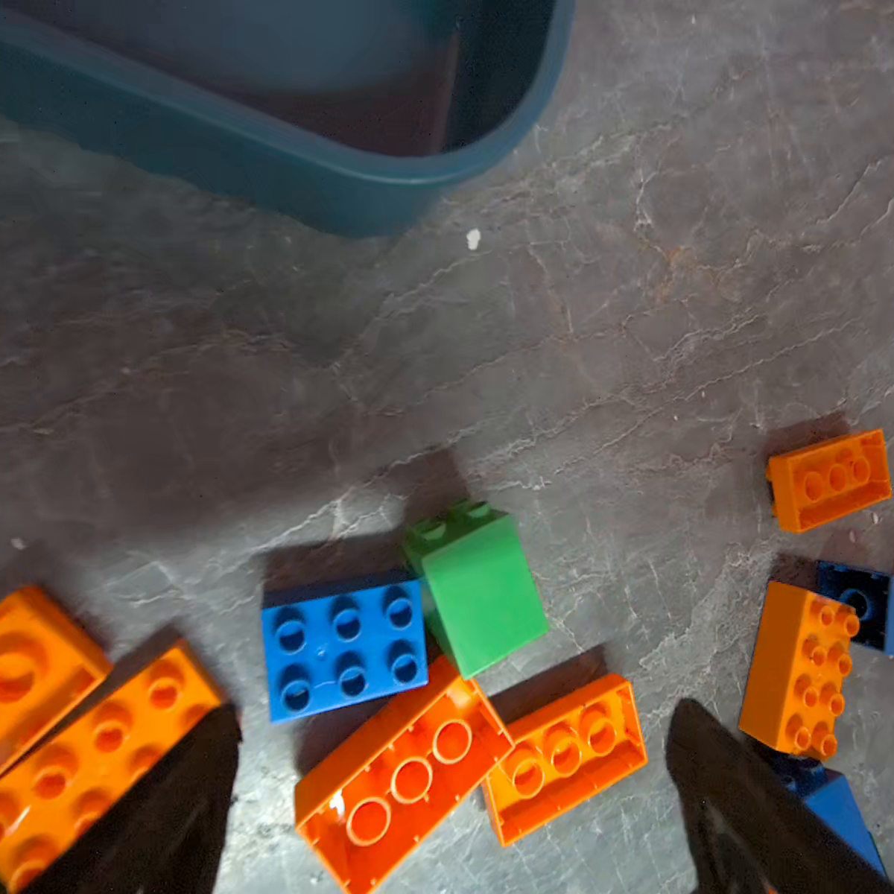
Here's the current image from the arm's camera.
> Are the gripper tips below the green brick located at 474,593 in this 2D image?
yes
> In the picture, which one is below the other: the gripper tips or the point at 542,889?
the point at 542,889
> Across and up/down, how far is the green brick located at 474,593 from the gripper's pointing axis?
0.008 meters right, then 0.022 meters down
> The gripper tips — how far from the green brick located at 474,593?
0.064 meters
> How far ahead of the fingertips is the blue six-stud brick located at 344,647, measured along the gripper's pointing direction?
0.052 meters
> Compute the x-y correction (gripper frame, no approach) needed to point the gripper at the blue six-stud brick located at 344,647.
0.032 meters left, then 0.035 meters down
